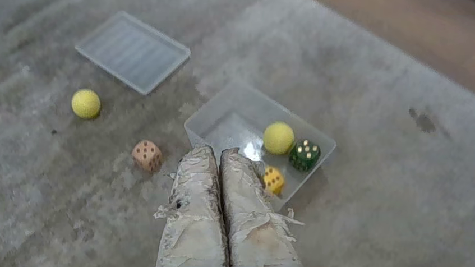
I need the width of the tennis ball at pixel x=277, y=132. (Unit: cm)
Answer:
Roughly 6.2 cm.
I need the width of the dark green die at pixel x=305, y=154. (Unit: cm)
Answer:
Roughly 5.5 cm.
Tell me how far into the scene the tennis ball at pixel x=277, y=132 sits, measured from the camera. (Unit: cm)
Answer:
Roughly 76.0 cm.
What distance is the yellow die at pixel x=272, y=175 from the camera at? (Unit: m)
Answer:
Roughly 0.720 m.
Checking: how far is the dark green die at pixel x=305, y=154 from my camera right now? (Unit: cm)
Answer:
Roughly 74.1 cm.
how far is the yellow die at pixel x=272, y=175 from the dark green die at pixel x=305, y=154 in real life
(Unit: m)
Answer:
Roughly 0.087 m.
